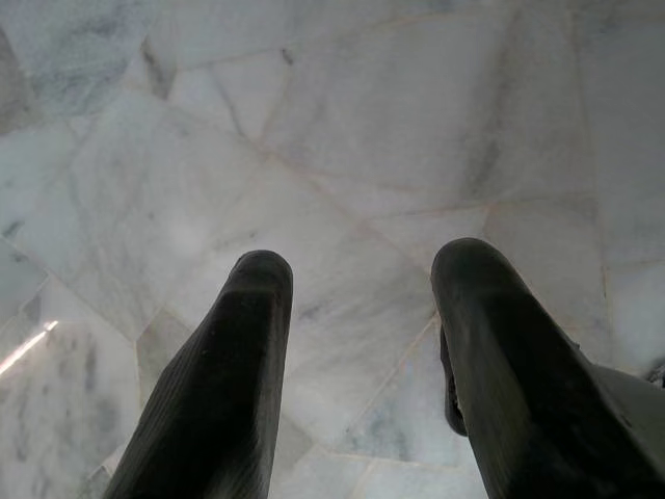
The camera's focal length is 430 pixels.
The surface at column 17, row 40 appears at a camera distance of 0.791 m.
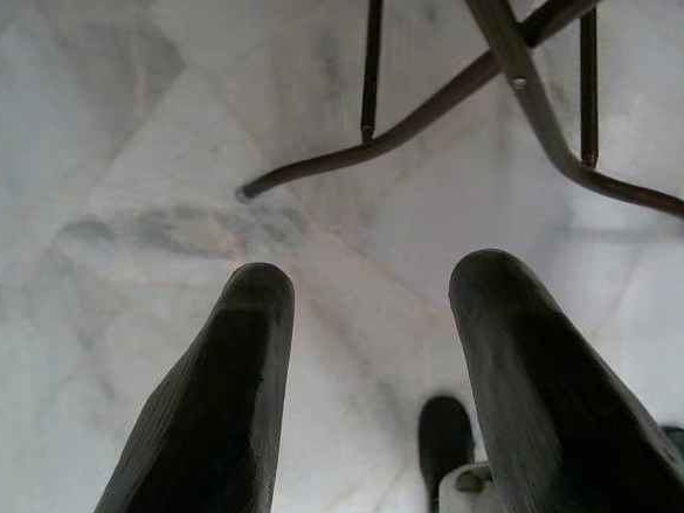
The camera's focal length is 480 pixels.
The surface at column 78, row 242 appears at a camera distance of 0.730 m.
